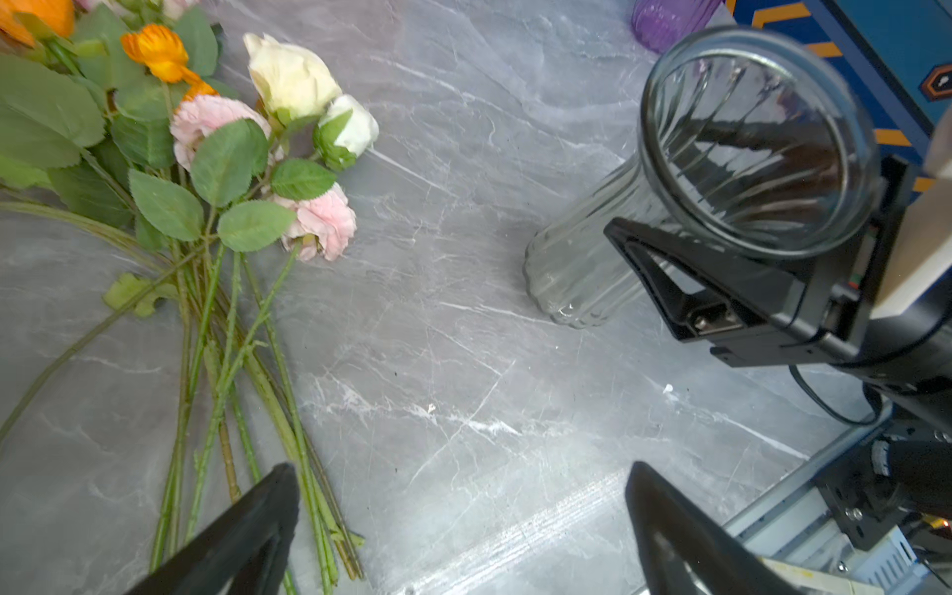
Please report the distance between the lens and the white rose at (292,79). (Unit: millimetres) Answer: 281 mm.
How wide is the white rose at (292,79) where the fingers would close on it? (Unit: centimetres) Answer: 5.9 cm.
